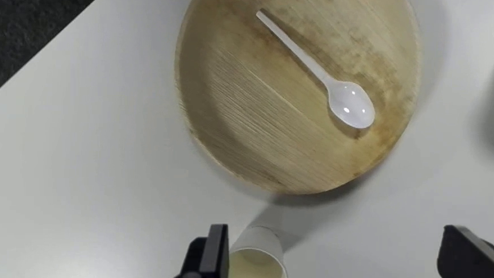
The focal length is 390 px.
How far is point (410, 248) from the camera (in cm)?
46.0
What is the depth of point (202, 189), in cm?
46.9
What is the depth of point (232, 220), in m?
0.476
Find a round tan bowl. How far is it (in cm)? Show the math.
Position in the image: (264, 127)
Edges: (178, 90), (417, 90)
Apparent size = 417 − 178 = 239 px
Actual size ≈ 24.2 cm
Depth = focal length × actual size ÷ apparent size = 390 × 24.2 ÷ 239 = 39.5 cm
